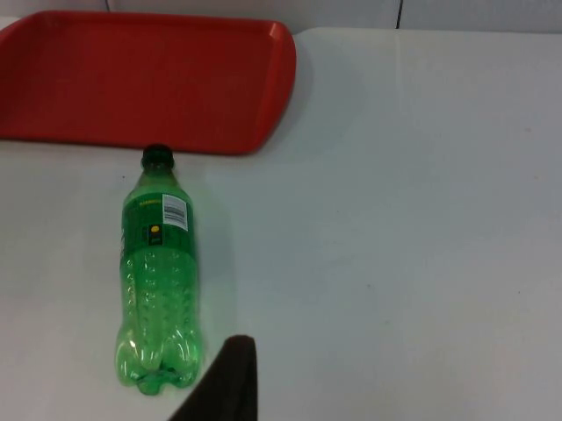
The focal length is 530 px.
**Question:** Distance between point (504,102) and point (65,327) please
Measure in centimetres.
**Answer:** 52.5 cm

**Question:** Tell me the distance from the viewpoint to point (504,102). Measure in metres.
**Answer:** 0.626 m

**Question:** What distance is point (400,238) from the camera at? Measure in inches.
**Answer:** 19.6 in

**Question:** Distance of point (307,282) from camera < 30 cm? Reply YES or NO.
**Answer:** NO

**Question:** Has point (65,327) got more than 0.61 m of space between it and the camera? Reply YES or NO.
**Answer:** NO

